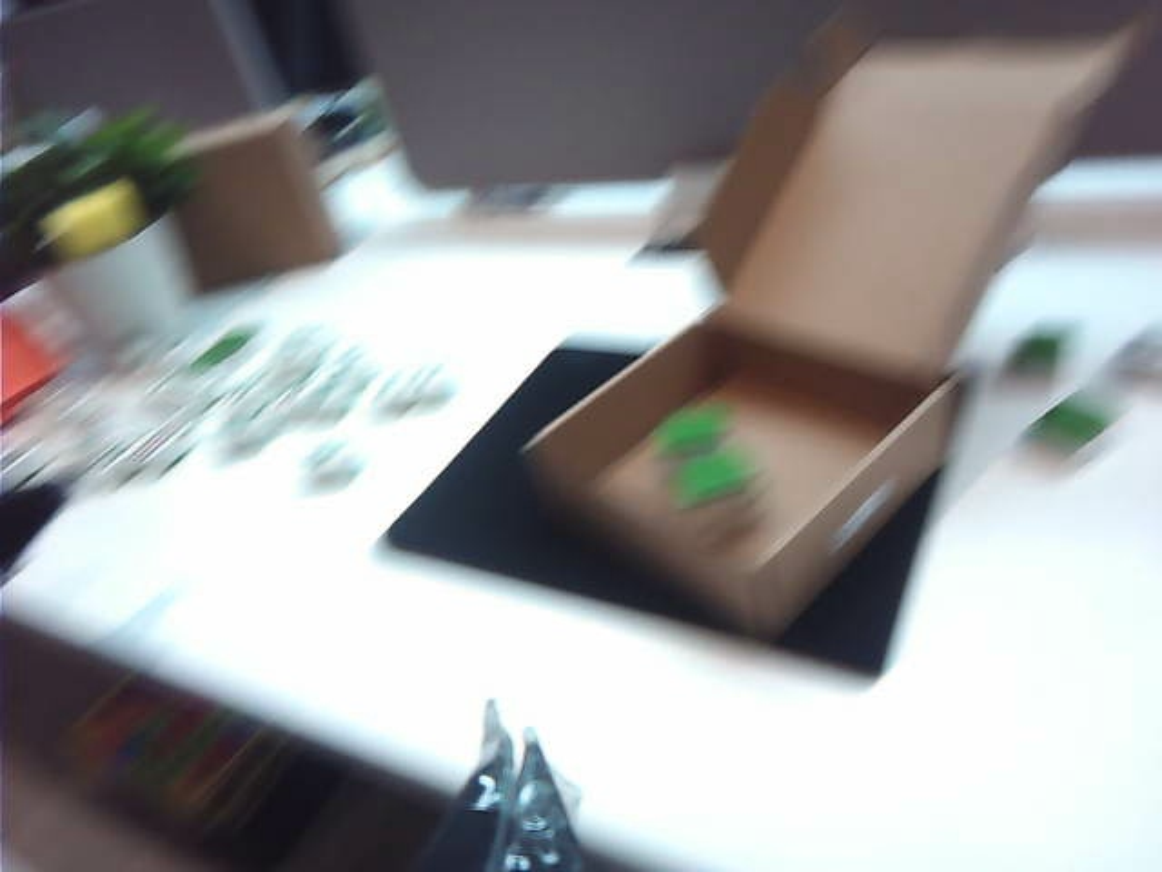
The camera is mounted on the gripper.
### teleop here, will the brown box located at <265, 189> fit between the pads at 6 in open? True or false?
false

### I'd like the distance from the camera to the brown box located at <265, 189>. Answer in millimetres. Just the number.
1046

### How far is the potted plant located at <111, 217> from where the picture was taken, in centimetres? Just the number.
91.0

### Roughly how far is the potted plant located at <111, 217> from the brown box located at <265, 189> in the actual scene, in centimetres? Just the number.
19.2

